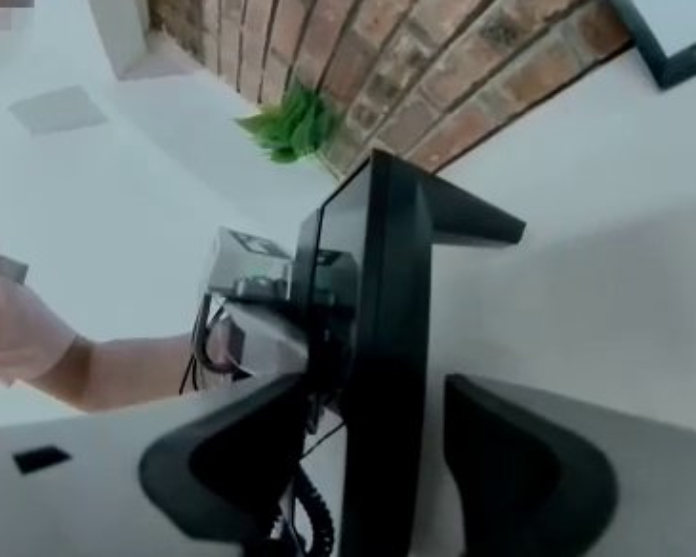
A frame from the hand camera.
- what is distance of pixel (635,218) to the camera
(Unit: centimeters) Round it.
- Roughly 14 cm.
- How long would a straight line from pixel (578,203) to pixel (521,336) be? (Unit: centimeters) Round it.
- Roughly 13 cm.
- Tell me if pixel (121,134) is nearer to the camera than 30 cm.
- No.
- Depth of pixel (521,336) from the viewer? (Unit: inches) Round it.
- Roughly 9 in.
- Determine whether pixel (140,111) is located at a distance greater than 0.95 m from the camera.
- No.
